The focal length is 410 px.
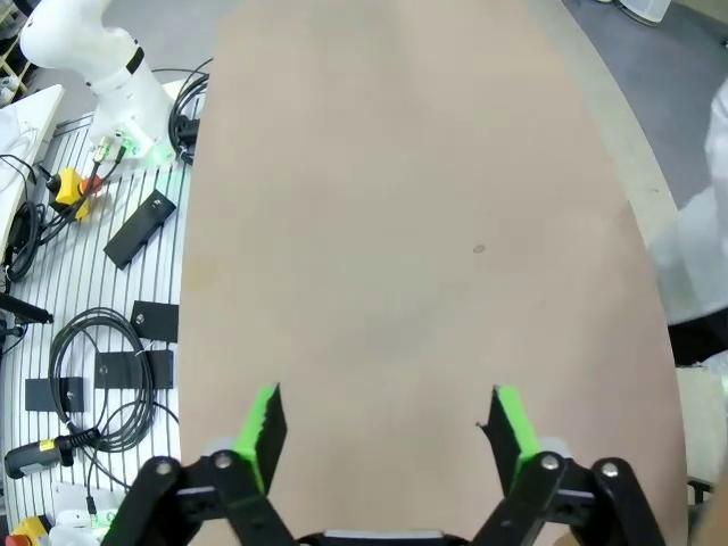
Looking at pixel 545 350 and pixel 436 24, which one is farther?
pixel 436 24

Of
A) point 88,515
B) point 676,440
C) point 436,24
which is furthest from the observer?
point 436,24

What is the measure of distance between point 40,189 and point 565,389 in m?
1.054

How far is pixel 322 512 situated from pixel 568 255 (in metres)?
0.401

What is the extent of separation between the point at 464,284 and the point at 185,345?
1.058ft

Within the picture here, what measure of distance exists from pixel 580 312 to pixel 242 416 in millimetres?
395

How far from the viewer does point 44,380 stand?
1.799 feet

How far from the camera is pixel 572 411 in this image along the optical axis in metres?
0.391

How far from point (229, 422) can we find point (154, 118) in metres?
0.584

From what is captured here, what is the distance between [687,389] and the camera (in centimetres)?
119.5

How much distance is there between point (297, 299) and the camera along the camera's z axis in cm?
44.3

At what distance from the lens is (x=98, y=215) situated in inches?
26.33

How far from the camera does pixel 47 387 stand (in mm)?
544

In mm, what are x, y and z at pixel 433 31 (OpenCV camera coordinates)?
(117, -426, 592)

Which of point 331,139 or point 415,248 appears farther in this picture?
point 331,139

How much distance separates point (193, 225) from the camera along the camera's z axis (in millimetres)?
482

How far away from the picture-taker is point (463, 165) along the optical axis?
49.3 cm

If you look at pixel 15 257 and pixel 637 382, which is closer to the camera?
pixel 637 382

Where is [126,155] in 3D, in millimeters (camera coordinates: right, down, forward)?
(-468, -251, 680)

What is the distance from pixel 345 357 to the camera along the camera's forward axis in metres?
0.421

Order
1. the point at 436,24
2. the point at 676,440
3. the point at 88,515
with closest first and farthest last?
the point at 676,440
the point at 88,515
the point at 436,24

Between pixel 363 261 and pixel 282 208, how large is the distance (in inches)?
4.74

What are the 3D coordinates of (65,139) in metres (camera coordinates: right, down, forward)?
(-0.719, -0.344, 0.746)
